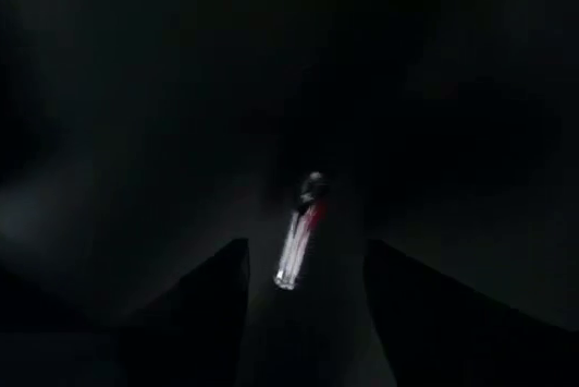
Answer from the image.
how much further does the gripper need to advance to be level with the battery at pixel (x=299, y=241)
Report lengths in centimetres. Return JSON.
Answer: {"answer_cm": 1.4}
